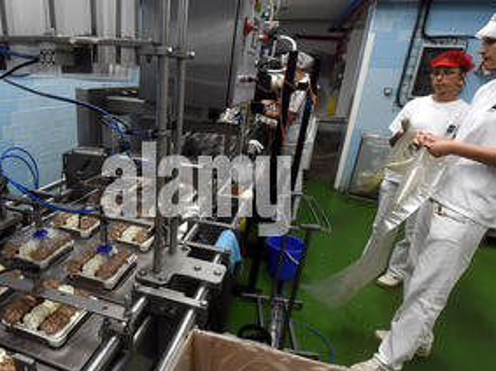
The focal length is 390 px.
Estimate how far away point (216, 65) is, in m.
1.458
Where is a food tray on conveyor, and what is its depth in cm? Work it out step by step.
Location: (46, 315)
Edge pixels: (2, 319), (88, 314)
Span in pixels = √((88 - 2)² + (319 - 314)²) = 86 px
Physical span ≈ 21.9 cm
Distance = focal length · physical span / span in pixels = 390 · 21.9 / 86 = 99.3 cm
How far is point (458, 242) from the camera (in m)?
1.542
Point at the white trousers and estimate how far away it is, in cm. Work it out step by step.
Location: (430, 279)
Edge pixels: (393, 368), (456, 214)
Span in pixels = √((456 - 393)² + (368 - 214)²) = 166 px
Physical span ≈ 68.8 cm
Distance = focal length · physical span / span in pixels = 390 · 68.8 / 166 = 161.6 cm
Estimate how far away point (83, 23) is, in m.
1.077
